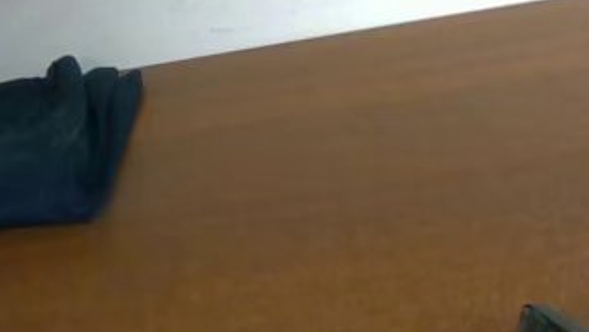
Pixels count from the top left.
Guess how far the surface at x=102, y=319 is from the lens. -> about 34.0 centimeters
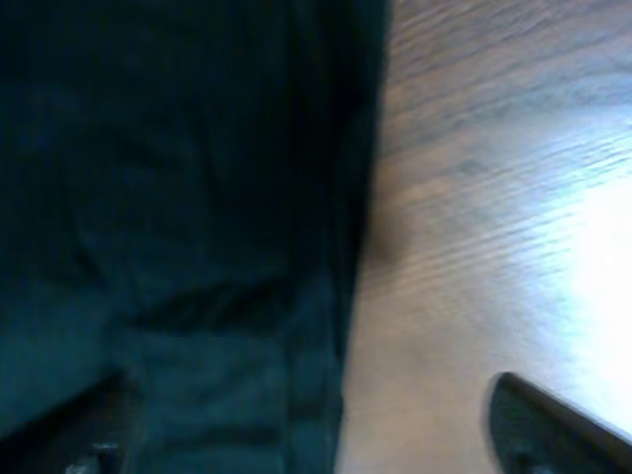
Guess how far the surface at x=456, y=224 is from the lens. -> about 11.1 centimeters
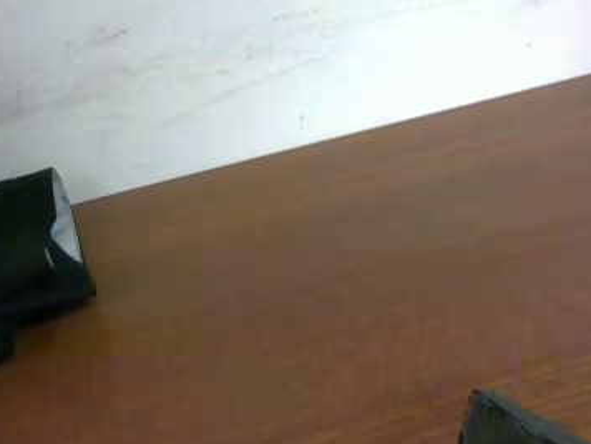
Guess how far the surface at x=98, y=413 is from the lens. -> about 32.7 centimeters
